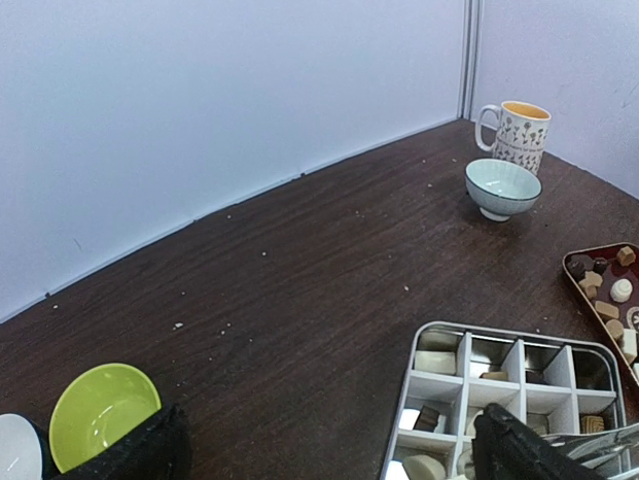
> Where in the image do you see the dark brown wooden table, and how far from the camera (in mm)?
(299, 279), 391 mm
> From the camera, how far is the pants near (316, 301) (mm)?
Not found.
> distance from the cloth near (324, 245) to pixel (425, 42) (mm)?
No cloth in view.
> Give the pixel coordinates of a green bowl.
(102, 411)
